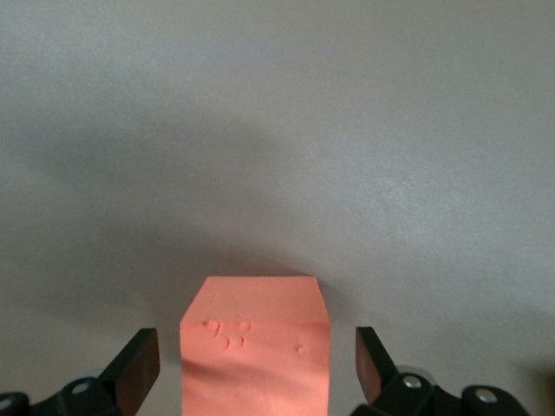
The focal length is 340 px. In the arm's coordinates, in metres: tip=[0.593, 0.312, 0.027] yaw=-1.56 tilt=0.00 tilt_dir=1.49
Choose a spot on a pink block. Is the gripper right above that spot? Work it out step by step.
Pink block: pixel (255, 333)
Where the gripper would land: (257, 331)
Error right in the image: about 0.001 m
Error up in the image: about 0.013 m
Image right, in the arm's axes = (cos(yaw), sin(yaw)) = (cos(-1.56), sin(-1.56)) = (0.011, -1.000)
Image up, in the arm's axes = (-sin(yaw), cos(yaw)) = (1.000, 0.011)
Move = error right * image right + error up * image up = 0.001 * (0.011, -1.000) + 0.013 * (1.000, 0.011) = (0.013, -0.001) m
Target = tip + move = (0.593, 0.312) + (0.013, -0.001) = (0.606, 0.311) m
Distance to move = sqrt(0.013^2 + (-0.001)^2) = 0.013 m
Lined up (within 0.02 m)? 0.013 < 0.02, so yes
